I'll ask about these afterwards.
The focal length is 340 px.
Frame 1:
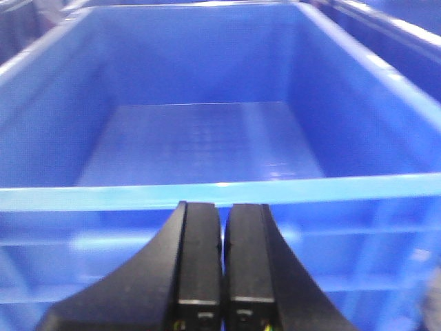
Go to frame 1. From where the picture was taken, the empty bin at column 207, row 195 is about 15.3cm away.
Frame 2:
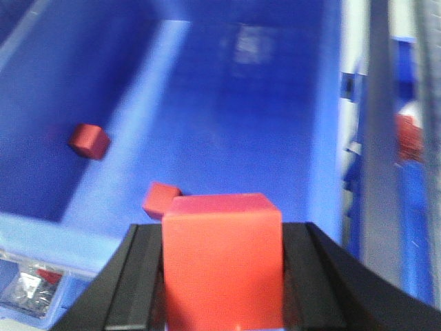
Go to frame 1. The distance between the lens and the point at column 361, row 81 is 32.0cm.
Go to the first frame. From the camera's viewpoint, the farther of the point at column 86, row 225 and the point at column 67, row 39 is the point at column 67, row 39.
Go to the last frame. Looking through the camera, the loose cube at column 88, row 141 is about 44.7cm away.
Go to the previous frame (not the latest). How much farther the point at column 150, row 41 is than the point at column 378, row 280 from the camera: 29.7cm.
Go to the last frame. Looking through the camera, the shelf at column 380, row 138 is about 41.9cm away.
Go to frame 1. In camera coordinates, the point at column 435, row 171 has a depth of 20.9cm.
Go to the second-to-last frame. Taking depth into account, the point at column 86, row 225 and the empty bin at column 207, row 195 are 6.7cm apart.
